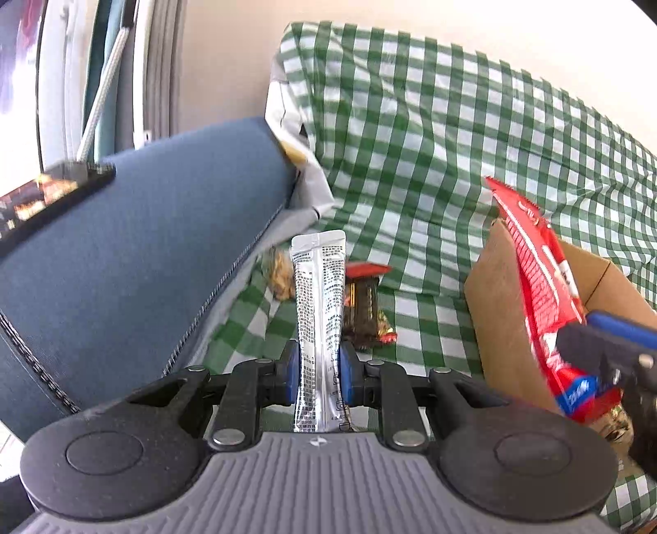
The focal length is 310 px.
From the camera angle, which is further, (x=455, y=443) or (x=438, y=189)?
(x=438, y=189)

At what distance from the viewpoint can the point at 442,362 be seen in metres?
0.328

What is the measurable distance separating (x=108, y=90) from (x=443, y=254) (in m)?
0.768

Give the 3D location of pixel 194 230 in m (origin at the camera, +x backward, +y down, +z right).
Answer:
(-0.255, -0.040, -0.112)

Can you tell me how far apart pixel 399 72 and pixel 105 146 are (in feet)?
2.320

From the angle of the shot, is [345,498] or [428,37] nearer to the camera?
[345,498]

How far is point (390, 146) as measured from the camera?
0.549m

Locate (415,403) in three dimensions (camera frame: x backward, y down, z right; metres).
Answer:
(-0.074, 0.034, 0.025)

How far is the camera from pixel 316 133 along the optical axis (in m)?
0.527

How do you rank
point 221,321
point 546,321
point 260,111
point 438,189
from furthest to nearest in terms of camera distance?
point 260,111 → point 438,189 → point 221,321 → point 546,321

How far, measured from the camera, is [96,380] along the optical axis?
0.461ft

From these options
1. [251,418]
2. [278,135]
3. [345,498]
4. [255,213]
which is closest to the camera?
[345,498]

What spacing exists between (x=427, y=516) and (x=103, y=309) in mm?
196

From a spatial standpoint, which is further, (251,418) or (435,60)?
(435,60)

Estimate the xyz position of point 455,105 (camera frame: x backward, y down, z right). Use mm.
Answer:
(-527, -359, 283)

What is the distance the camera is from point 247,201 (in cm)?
36.4

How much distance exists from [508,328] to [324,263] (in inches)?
9.30

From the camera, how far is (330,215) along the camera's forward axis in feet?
1.890

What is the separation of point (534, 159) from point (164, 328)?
74.5 cm

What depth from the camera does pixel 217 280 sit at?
317 millimetres

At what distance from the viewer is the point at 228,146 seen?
365 mm

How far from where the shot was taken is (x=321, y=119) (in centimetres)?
53.1

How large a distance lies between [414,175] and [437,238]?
5.24 inches
